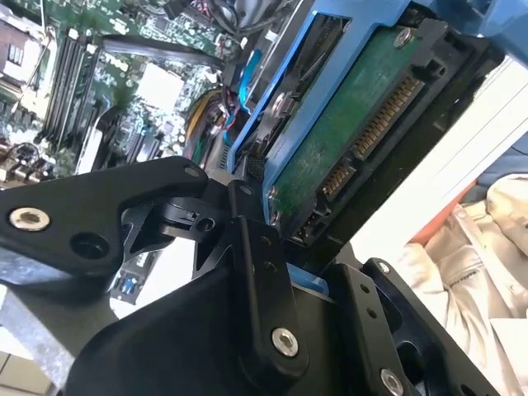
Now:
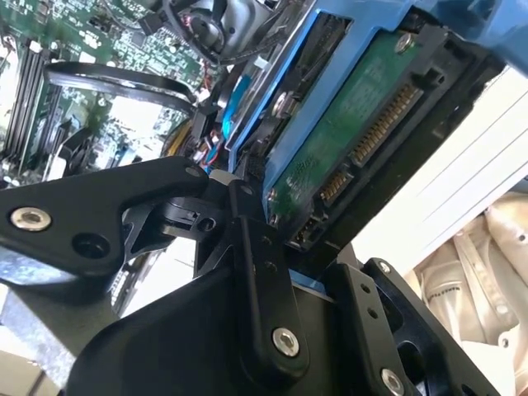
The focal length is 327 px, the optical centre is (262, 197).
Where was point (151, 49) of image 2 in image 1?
[172, 33]
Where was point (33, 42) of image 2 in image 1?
[72, 30]
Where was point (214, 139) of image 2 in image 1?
[232, 106]
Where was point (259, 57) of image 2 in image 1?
[270, 30]
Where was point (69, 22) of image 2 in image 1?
[101, 12]
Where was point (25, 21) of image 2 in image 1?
[63, 12]
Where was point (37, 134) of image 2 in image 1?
[73, 113]
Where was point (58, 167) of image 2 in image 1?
[95, 140]
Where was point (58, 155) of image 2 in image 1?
[96, 127]
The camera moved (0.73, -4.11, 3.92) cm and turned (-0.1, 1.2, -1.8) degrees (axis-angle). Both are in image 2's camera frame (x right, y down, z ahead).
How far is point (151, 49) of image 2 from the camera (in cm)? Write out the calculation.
Match in image 1: (172, 33)
Lens distortion: small
With the camera's turn undone = (172, 33) rotated by (0.1, -1.2, 1.8) degrees = (170, 28)
Parallax in y = 28 - 49 = -21 px
Pixels from centre = 28 - 197 = -169 px
Depth = (focal length × move down - pixels from centre × move ahead) / parallax = (327 × (-4.11) - (-169) × 3.92) / (-21) = (-1343.97 - (-662.48)) / (-21) = -681.49 / (-21) = 32.5 cm
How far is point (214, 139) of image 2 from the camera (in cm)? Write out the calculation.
Match in image 1: (232, 106)
Lens distortion: small
With the camera's turn undone = (232, 106) rotated by (0.1, -1.2, 1.8) degrees = (228, 104)
Parallax in y = 104 - 139 = -35 px
Pixels from centre = 104 - 197 = -93 px
Depth = (focal length × move down - pixels from centre × move ahead) / parallax = (327 × (-4.11) - (-93) × 3.92) / (-35) = (-1343.97 - (-364.56)) / (-35) = -979.41 / (-35) = 28.0 cm
